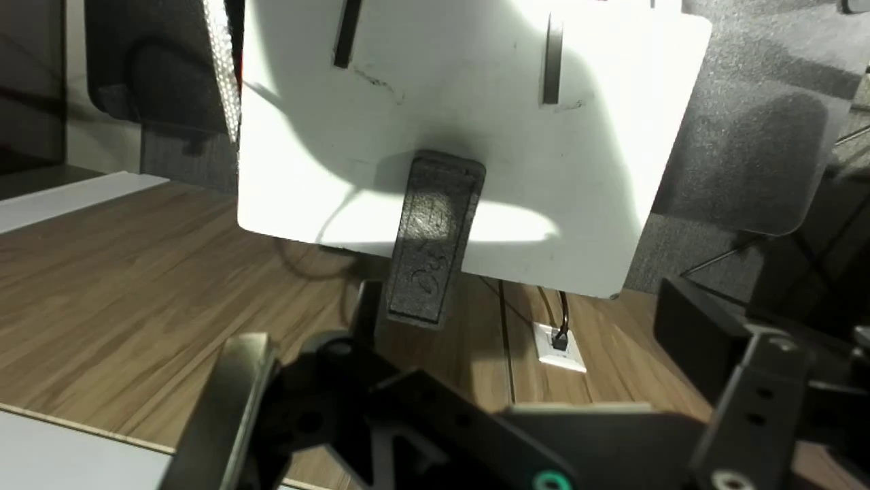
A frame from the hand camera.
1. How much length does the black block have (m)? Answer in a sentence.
Physically, the black block is about 0.126 m in length.
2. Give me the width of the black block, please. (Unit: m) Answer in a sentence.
For the black block, the width is 0.050 m.
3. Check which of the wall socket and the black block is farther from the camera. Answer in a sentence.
In terms of distance to the camera, between the wall socket and the black block the larger belongs to the wall socket.
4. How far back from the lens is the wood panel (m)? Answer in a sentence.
Seen from the camera, the wood panel lies at a depth of 0.774 m.
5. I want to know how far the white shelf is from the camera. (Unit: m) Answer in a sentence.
The white shelf appears at a camera distance of 0.355 m.
